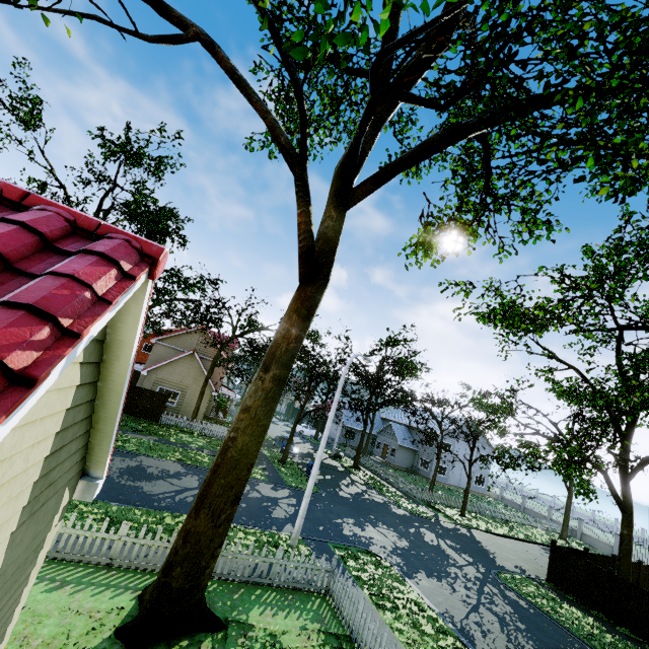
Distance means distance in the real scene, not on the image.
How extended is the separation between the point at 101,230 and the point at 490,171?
1380 cm

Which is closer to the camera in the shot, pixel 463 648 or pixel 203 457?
pixel 463 648

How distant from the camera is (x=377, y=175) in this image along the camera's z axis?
9930 mm

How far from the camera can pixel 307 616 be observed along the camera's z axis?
365 inches

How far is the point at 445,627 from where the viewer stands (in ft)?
36.4

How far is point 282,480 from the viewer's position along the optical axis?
73.7 ft

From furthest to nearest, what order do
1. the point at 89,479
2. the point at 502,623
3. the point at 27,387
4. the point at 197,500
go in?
1. the point at 502,623
2. the point at 197,500
3. the point at 89,479
4. the point at 27,387

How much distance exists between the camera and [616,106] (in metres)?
7.37

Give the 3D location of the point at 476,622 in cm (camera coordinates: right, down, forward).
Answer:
(567, 1113, 1213)

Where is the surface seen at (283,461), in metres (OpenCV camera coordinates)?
(-3.41, 11.41, 26.95)

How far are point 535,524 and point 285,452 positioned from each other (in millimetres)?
28784

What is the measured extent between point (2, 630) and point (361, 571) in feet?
39.2

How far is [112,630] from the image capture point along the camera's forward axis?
22.2 feet

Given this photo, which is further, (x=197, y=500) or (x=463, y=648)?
(x=463, y=648)

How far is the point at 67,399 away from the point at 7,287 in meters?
1.62

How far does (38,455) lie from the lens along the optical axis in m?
3.06

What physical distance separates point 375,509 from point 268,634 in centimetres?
1632

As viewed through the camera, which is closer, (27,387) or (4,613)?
(27,387)

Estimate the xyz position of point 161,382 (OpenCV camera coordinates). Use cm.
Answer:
(-1513, 542, 3016)

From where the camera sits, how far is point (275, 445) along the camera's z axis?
33.2 meters

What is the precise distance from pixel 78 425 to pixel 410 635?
1174 centimetres

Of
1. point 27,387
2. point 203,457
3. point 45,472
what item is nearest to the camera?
point 27,387

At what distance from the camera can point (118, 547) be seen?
8.84 m
